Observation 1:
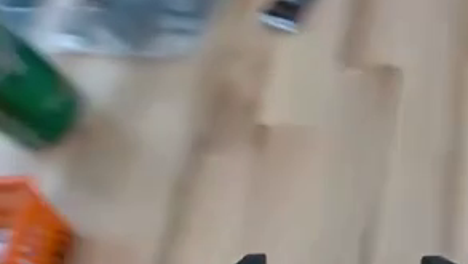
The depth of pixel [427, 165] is 28 cm.
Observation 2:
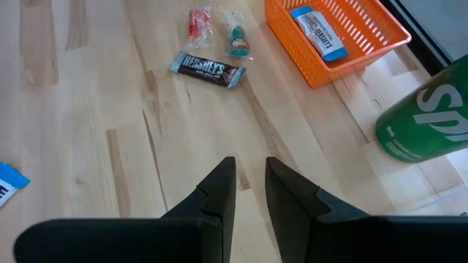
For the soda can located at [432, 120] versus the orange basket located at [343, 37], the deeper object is the orange basket.
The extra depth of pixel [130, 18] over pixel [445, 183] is 8 cm.
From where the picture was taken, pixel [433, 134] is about 20 cm away.
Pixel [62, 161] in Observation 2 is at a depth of 25 cm.
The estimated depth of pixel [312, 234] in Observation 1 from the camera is 28 cm.
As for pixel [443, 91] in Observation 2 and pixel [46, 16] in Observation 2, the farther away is pixel [46, 16] in Observation 2.
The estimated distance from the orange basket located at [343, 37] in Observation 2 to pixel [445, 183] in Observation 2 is 21 cm.
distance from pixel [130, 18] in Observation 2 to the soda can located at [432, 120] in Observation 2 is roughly 36 cm
